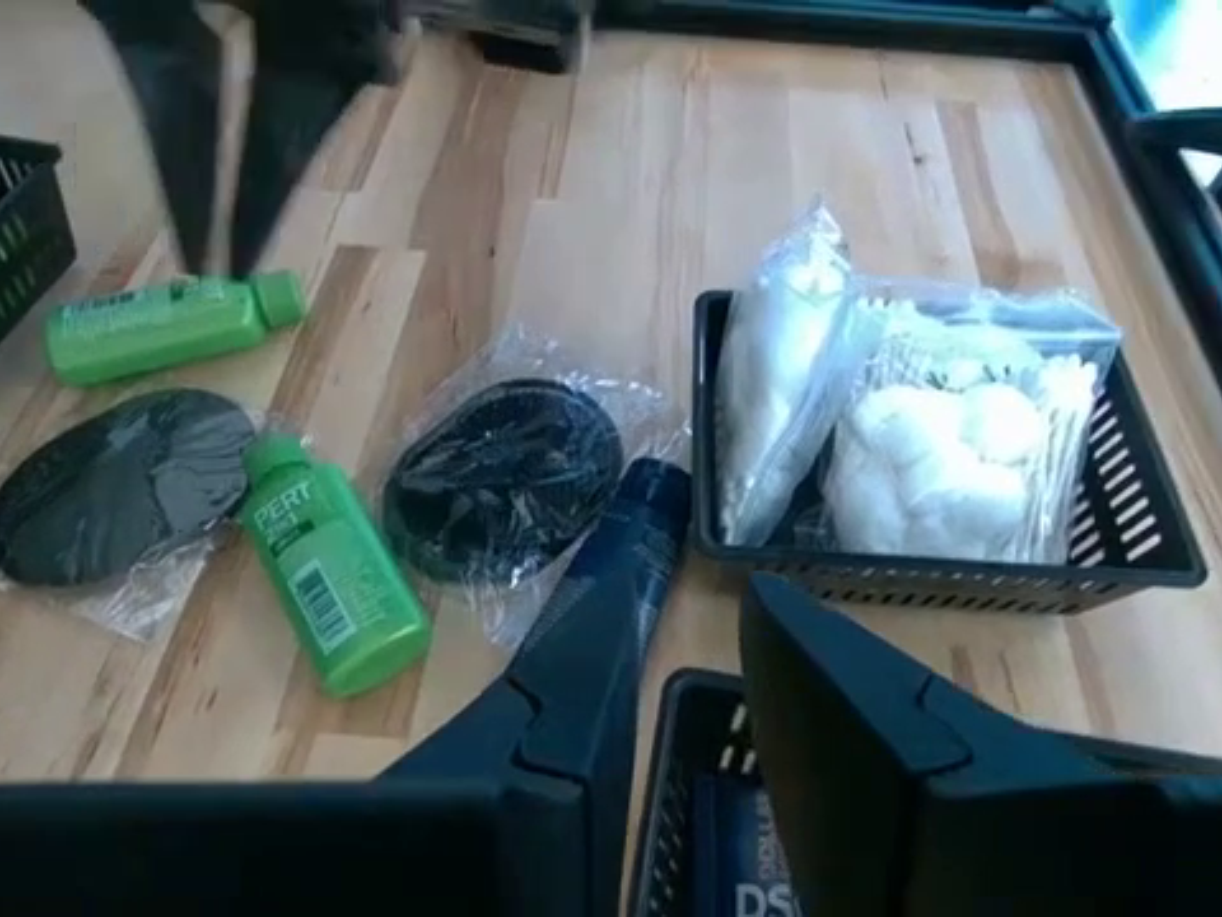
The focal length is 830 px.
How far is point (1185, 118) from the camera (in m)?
0.42
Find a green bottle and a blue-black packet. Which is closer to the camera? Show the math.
Green bottle: pixel (347, 599), depth ~ 26.3 cm
Blue-black packet: pixel (739, 867), depth ~ 23.3 cm
Compare the depths: 23.3 < 26.3
Closer: blue-black packet
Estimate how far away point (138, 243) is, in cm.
39.3
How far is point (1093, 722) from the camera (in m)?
0.27
